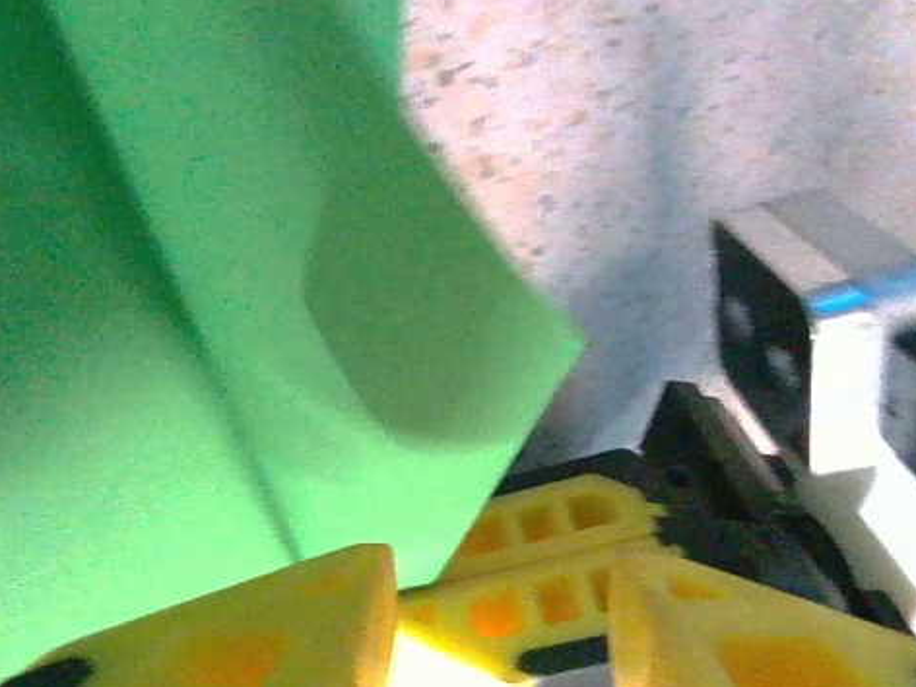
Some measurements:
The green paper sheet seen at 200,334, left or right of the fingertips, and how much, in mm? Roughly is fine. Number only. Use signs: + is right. -45
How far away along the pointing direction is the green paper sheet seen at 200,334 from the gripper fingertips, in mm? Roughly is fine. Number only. 30
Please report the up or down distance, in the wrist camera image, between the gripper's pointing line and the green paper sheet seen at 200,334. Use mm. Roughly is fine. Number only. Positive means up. +19
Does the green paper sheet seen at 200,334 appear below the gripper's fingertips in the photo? no
